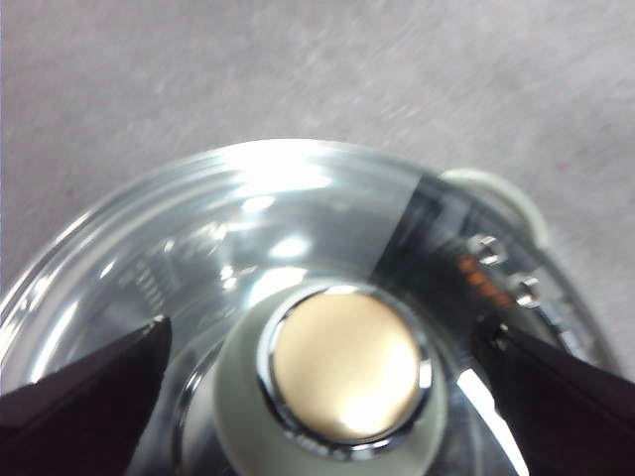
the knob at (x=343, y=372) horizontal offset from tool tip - right: 0.5 centimetres
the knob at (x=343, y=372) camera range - 12.3 centimetres
